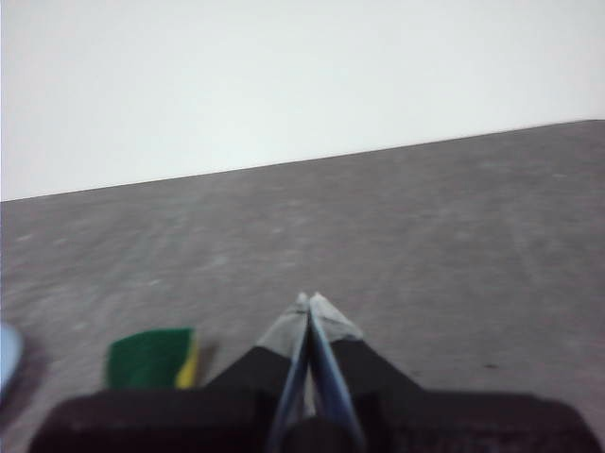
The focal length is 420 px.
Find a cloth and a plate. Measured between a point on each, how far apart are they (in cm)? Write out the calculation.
Cloth: at (153, 357), depth ≈ 31.5 cm
Plate: at (8, 354), depth ≈ 37.2 cm
Difference across the image ≈ 14.9 cm
Depth difference = 37.2 - 31.5 = 5.7 cm
Straight-line distance = √(difference across the image² + depth difference²) = √(14.9² + 5.7²) = 16.0 cm
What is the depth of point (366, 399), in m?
0.07
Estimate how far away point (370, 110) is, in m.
0.75
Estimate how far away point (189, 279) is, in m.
0.47
